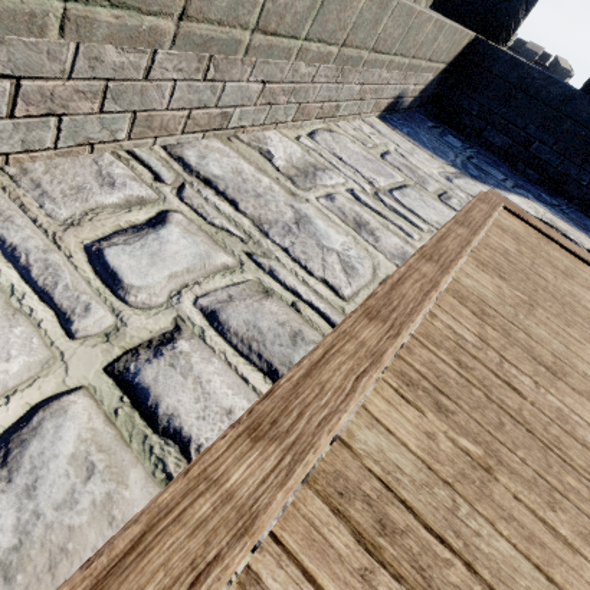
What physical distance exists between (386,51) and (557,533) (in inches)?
133

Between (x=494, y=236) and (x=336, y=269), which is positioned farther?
(x=494, y=236)

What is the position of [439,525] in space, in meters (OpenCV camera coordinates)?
(0.40, 0.64, 1.44)

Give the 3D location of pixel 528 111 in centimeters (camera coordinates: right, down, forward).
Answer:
(272, -218, 546)

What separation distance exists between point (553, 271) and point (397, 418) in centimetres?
249

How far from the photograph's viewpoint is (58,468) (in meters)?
1.02

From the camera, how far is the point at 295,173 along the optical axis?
2709 mm

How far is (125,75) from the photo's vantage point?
1.72 metres

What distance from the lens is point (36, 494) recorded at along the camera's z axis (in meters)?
0.97

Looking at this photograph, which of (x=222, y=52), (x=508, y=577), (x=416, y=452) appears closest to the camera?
(x=508, y=577)

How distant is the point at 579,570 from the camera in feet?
5.21

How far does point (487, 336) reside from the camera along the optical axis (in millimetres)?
2371

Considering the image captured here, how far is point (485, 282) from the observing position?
2836 mm

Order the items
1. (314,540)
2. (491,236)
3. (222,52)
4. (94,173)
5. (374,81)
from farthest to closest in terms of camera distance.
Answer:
(374,81) > (491,236) > (222,52) > (94,173) > (314,540)

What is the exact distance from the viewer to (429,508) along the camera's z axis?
1.46 m

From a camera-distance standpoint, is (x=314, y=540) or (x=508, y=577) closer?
(x=314, y=540)

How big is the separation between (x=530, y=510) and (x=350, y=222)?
149 centimetres

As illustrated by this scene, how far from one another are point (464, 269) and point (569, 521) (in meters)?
1.43

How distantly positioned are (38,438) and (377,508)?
906 mm

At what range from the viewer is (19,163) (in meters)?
1.61

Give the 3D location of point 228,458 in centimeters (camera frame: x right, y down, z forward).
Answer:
(-17, 40, 120)

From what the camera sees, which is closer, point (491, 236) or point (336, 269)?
point (336, 269)

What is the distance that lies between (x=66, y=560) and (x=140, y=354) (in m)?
0.52
